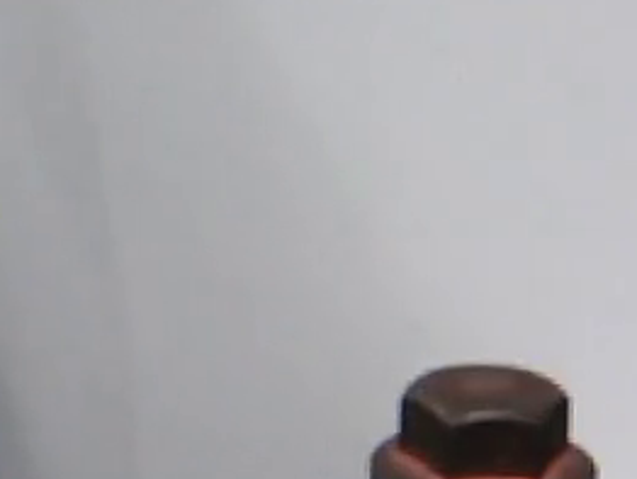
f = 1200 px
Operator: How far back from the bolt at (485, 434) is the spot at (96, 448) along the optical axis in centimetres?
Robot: 106.3cm
